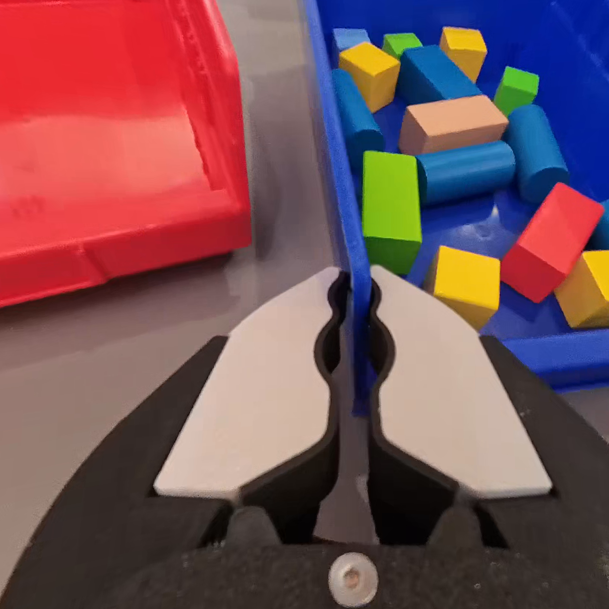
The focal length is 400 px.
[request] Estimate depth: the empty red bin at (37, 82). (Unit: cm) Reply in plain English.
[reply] Along the camera's viewing axis, the empty red bin at (37, 82) is 28.5 centimeters out.
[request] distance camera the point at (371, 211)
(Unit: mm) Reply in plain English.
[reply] In camera coordinates, the point at (371, 211) has a depth of 193 millimeters.
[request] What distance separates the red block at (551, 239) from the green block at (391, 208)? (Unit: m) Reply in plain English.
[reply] The distance from the red block at (551, 239) to the green block at (391, 208) is 0.085 meters.
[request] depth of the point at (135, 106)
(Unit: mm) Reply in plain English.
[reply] The z-distance from the camera to the point at (135, 106) is 277 millimeters.
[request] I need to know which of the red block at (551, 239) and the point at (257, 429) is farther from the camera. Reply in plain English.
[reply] Comparing the red block at (551, 239) with the point at (257, 429), the object at greater depth is the red block at (551, 239).
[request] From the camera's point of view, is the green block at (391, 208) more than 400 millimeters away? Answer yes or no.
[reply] No
